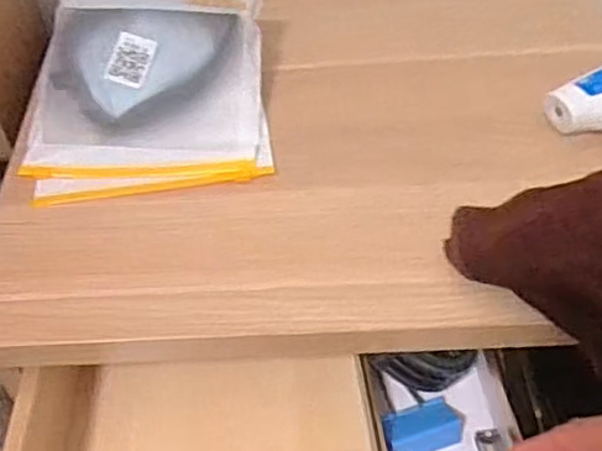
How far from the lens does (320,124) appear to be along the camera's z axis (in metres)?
0.561

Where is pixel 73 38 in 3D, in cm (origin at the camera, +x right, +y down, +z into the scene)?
(-17.3, -14.1, 54.9)

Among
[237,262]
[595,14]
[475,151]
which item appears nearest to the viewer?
[237,262]

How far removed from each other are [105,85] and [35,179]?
8.8 cm

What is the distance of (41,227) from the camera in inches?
19.77

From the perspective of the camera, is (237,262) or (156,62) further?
(156,62)

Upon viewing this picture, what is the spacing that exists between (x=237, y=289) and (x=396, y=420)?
0.496 feet

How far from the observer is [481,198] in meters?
0.494

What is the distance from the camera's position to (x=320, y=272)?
47.6 cm

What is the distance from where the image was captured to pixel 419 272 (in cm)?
46.8

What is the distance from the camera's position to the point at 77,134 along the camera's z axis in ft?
1.765

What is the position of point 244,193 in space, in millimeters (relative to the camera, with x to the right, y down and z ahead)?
(-41, -23, 518)

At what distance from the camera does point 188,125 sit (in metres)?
0.547

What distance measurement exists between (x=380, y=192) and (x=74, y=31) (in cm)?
26.1

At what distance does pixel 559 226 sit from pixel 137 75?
0.316m

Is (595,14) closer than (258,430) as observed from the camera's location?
No

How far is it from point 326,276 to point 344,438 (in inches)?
5.09

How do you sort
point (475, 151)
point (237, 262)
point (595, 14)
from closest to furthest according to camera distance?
point (237, 262) → point (475, 151) → point (595, 14)

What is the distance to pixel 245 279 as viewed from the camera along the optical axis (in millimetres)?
473

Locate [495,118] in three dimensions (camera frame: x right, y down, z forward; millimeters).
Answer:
(143, -79, 554)

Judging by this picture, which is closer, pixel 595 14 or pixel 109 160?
pixel 109 160

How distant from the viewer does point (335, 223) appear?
0.501 metres

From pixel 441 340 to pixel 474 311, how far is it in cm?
4.1
